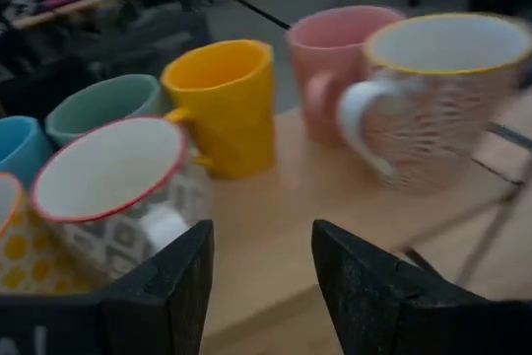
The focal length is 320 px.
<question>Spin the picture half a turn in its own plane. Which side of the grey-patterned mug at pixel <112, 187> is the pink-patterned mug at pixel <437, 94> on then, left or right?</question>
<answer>left</answer>
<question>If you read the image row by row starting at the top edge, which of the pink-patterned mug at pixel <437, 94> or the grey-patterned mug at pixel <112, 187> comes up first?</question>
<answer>the pink-patterned mug</answer>
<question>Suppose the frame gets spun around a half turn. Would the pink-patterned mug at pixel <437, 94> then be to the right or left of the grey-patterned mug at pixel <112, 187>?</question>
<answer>left</answer>
